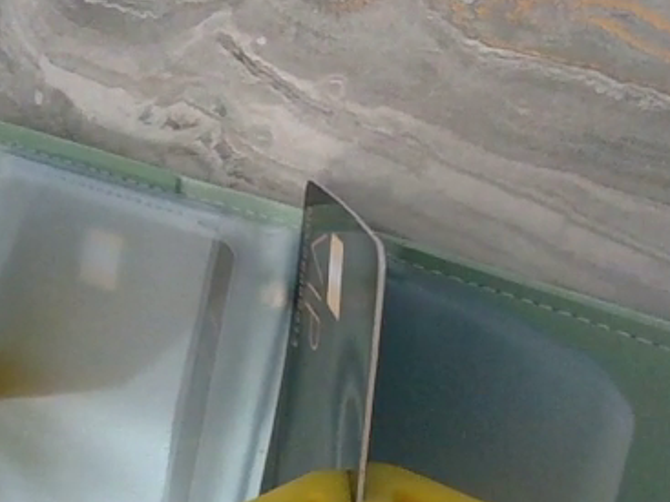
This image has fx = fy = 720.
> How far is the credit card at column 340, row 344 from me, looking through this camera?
about 11.1 cm
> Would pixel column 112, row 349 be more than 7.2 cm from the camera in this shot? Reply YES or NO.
YES
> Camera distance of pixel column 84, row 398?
about 14.8 cm
